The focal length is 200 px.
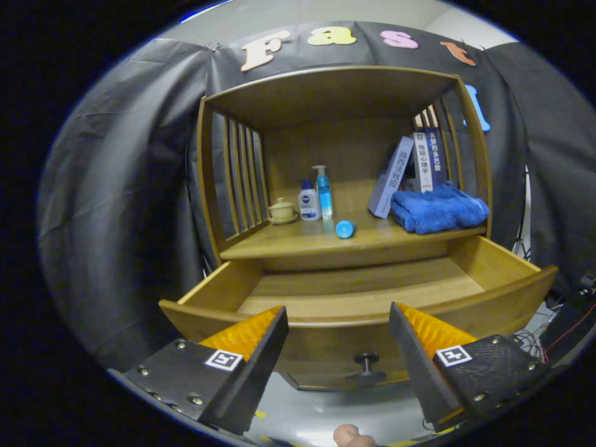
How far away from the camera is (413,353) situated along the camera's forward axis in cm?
7.2

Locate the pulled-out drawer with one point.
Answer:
(365, 292)

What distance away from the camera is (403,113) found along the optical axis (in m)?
0.476

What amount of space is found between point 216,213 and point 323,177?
0.323 m

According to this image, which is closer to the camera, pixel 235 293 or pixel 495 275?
pixel 495 275

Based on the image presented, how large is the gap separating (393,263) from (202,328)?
1.377ft

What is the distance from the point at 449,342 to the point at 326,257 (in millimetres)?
384

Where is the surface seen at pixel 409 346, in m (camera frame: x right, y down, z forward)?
(0.057, 0.079, 0.080)

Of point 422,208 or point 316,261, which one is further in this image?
point 316,261

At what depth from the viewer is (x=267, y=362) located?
88 mm

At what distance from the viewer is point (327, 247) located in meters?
0.326

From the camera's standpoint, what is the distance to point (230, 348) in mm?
85

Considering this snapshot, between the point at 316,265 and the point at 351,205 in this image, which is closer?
the point at 316,265

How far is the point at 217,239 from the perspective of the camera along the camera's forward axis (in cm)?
37.2

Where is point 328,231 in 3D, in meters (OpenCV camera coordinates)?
(0.064, 0.020, 0.425)

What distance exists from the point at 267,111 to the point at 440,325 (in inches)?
23.01

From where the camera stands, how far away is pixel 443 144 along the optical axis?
1.201 ft

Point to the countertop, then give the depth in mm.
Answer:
(310,245), 349 mm

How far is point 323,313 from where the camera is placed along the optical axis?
0.984ft
